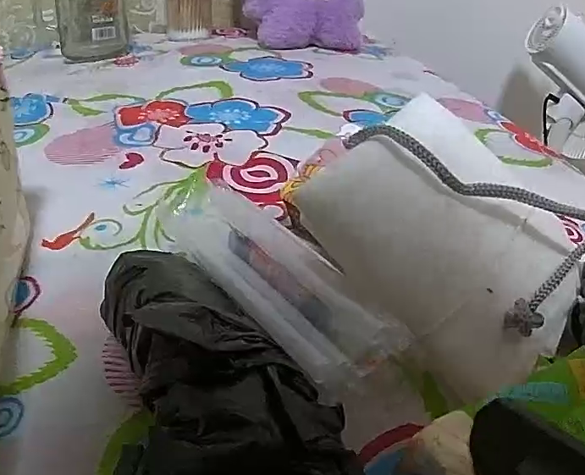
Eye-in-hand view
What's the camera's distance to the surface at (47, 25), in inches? 23.4
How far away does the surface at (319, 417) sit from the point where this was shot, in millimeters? 110
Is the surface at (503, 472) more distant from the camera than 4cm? Yes
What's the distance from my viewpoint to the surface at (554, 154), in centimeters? 35.5
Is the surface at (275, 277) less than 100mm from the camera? No
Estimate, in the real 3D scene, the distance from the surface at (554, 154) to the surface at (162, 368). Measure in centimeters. 34.6
